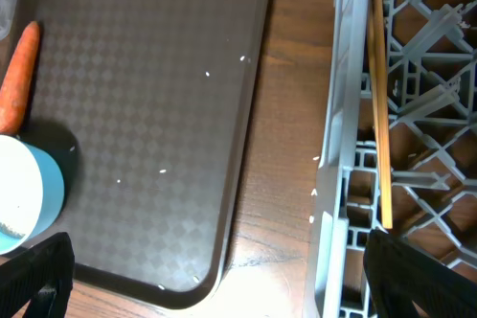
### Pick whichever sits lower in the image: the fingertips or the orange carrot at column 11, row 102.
The fingertips.

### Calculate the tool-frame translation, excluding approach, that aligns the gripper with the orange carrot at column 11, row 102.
23.8 centimeters to the left, 3.0 centimeters down.

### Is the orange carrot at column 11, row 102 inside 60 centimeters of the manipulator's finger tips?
Yes.

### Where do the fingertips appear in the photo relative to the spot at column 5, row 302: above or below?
Above.

